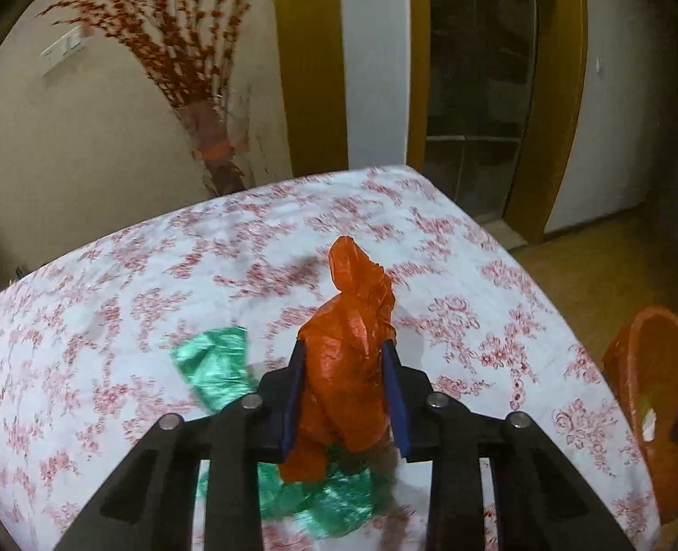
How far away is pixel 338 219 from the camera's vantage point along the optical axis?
0.972 feet

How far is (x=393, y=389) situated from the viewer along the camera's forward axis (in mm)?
90

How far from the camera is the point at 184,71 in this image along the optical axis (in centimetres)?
26.2

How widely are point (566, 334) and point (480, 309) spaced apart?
0.09 meters

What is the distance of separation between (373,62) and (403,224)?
1.999 feet

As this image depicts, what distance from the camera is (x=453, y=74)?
908 millimetres

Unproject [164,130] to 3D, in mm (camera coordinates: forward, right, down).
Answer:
(553, -458, -383)

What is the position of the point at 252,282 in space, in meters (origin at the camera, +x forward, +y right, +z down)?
(0.233, -0.075, 0.006)

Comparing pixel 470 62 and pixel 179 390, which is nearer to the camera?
pixel 179 390

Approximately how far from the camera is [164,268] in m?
0.26

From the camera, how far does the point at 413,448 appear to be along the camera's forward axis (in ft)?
0.20

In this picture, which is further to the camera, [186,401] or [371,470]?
[186,401]

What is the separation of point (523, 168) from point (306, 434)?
1.76 m

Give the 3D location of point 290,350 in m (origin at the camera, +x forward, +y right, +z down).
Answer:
(0.184, -0.033, 0.051)

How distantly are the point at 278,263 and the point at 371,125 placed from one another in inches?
25.86

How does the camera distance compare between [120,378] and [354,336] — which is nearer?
[354,336]

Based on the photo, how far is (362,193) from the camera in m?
0.34

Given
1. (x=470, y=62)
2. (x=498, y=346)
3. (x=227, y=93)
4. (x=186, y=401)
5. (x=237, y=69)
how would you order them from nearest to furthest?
(x=186, y=401) < (x=498, y=346) < (x=227, y=93) < (x=237, y=69) < (x=470, y=62)

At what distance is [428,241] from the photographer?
265 mm

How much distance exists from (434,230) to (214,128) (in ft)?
1.12

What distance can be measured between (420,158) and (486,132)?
26.96 inches

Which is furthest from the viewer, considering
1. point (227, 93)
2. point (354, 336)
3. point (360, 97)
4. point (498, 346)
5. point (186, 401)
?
point (360, 97)

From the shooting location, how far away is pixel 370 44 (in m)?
0.55
